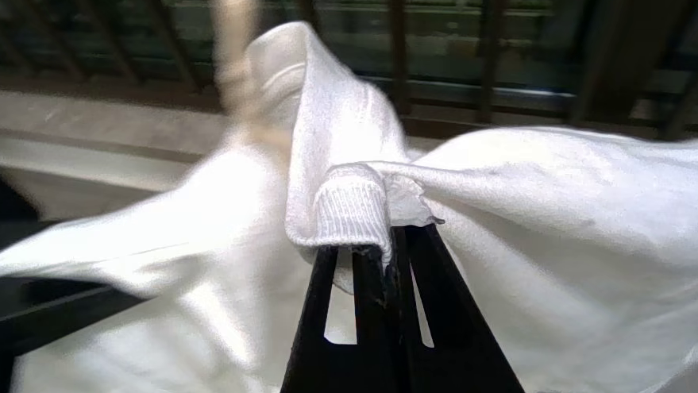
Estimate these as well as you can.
distant one of point 201,86, the balcony bars near 492,10: point 201,86
distant one of point 45,9, point 53,89: point 53,89
distant one of point 184,139, point 308,5: point 184,139
distant one of point 434,112, point 603,78: point 434,112
the balcony bars near 492,10 distance from point 53,89: 872mm
